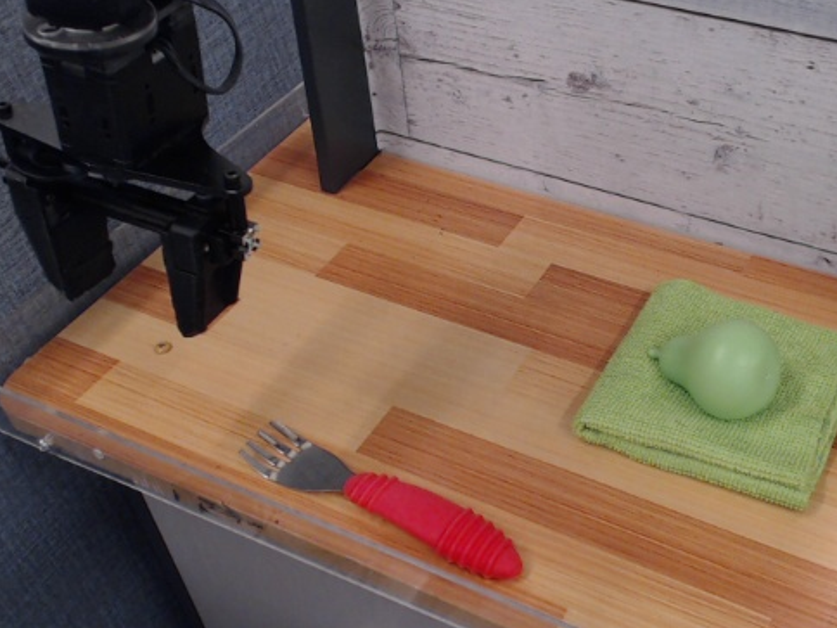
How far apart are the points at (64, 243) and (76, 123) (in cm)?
5.9
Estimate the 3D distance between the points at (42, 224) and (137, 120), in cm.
6.3
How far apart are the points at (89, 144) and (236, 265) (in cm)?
6.5
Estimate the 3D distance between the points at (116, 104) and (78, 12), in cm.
2.9
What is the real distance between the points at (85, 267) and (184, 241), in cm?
7.1
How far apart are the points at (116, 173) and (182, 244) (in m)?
0.031
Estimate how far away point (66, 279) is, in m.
0.390
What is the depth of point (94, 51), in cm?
31.3
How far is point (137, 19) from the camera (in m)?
0.326
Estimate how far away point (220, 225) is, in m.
0.357
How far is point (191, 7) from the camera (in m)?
0.348
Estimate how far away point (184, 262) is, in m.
0.357
